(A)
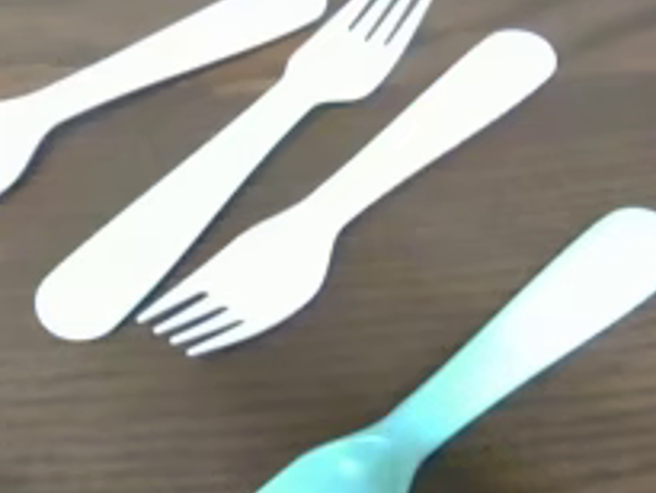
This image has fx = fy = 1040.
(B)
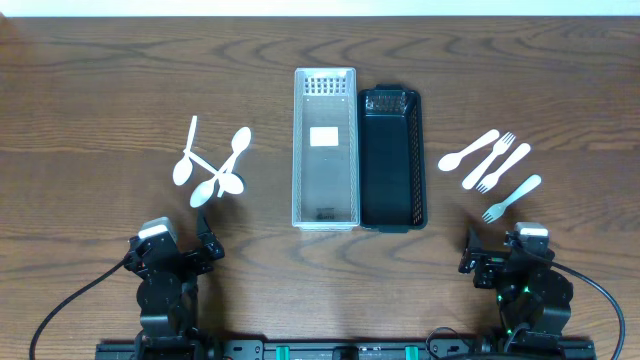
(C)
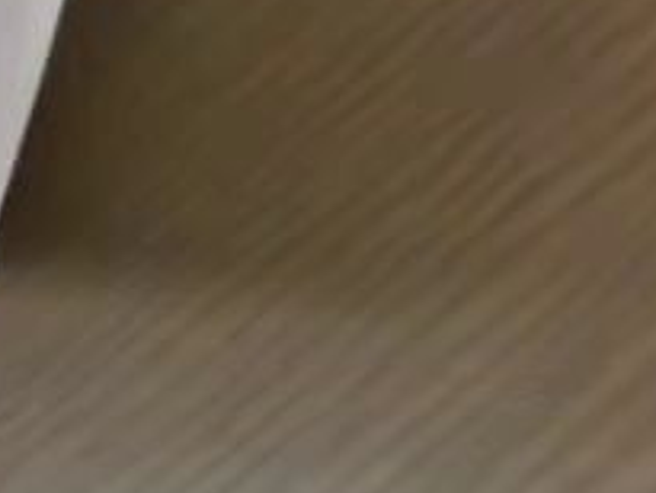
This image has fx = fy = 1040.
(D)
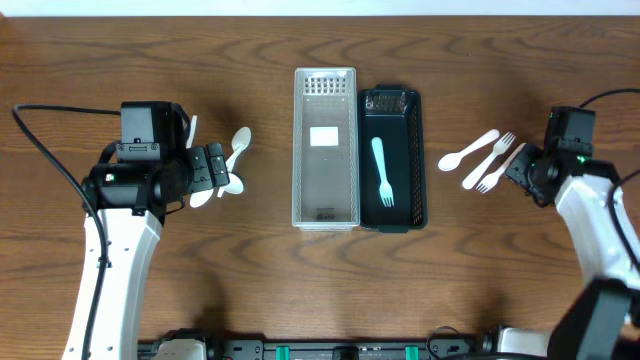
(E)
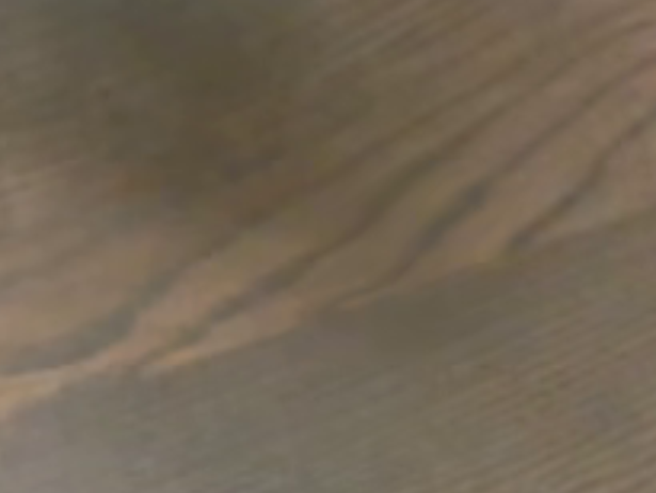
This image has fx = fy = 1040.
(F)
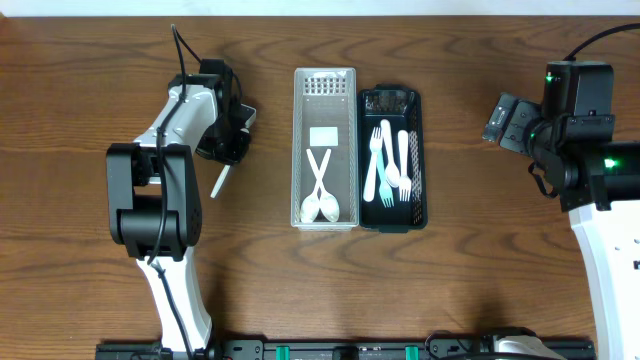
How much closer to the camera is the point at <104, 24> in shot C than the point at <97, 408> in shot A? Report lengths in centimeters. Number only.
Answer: 5.4
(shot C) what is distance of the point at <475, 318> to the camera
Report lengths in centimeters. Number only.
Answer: 18.8
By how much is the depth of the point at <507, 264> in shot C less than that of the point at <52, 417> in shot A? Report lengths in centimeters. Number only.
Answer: 4.3
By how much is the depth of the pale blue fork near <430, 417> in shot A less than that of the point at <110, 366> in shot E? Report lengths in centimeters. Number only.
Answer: 12.5
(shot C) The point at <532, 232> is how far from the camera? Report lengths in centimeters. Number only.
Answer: 19.0
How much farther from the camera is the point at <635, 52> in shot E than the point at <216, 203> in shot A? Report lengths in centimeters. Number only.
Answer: 16.4
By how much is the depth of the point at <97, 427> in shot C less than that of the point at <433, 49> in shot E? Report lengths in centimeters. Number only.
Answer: 25.4
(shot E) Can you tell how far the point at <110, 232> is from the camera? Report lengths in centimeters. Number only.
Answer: 38.8
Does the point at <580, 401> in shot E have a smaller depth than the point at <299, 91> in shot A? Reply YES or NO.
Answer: NO
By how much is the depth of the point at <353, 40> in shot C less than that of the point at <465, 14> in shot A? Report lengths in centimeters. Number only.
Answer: 16.1
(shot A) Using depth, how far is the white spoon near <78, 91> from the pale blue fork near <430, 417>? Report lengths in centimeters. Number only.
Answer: 14.0
